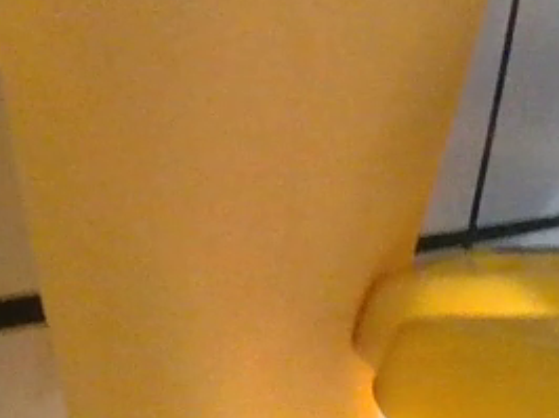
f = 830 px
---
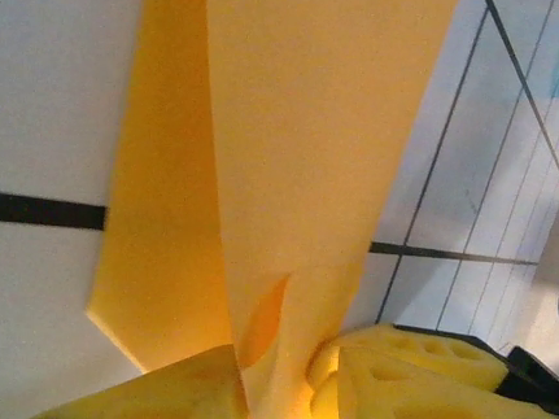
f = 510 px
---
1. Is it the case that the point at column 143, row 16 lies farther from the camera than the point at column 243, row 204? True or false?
false
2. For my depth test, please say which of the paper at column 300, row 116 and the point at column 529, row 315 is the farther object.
the point at column 529, row 315
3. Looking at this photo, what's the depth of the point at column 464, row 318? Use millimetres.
roughly 340 mm
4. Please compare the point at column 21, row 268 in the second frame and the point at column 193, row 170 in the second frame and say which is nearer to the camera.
the point at column 21, row 268 in the second frame
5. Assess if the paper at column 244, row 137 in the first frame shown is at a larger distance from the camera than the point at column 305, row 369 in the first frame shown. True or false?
false
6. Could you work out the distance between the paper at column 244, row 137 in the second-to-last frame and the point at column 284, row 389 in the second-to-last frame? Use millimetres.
roughly 42 mm
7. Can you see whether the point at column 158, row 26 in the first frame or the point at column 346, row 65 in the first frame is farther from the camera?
the point at column 346, row 65 in the first frame
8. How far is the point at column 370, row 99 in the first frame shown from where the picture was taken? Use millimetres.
roughly 134 mm
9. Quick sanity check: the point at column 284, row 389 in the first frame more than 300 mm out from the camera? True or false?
false
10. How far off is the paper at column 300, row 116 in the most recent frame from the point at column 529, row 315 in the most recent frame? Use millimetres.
roughly 662 mm
